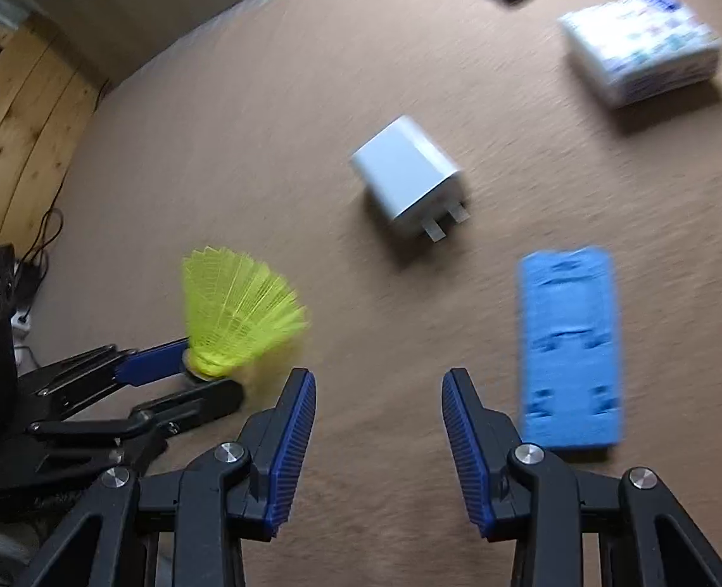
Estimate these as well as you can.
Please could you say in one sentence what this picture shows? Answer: Two robotic grippers are working over a brown surface with a few small items on it, including a yellow shuttlecock and a white plug adapter.
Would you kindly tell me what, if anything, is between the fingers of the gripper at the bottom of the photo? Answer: Nothing, its fingers are empty.
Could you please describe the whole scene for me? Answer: A brown surface holds a white plug adapter, a flat blue plastic object and a small white patterned packet. On the left, a second black gripper has a yellow shuttlecock at its jaws, while the camera's own dark gripper fingers are open at the bottom. Wooden planks and some black cable can be seen at the upper left.
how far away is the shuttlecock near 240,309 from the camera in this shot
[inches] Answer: Maybe 7.1 inches.
